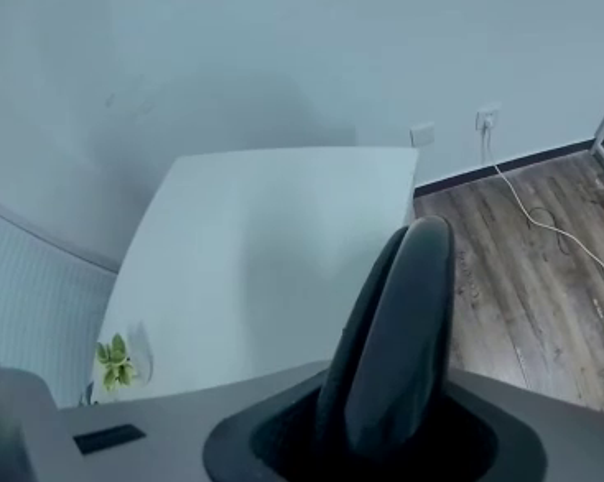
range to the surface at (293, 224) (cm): 35.7
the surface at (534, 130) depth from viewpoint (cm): 68.1
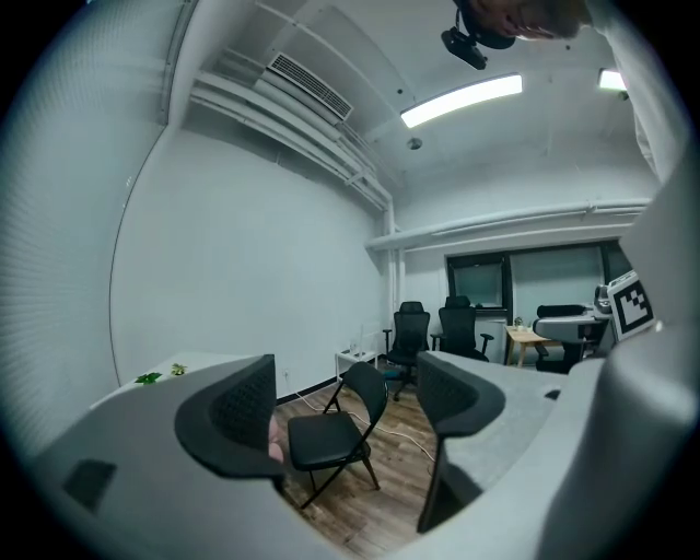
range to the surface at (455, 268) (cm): 252.6
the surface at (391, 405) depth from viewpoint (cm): 149.4
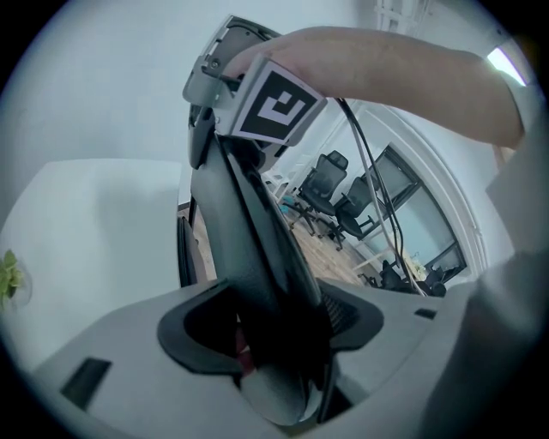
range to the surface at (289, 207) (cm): 197.5
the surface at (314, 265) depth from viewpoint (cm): 151.6
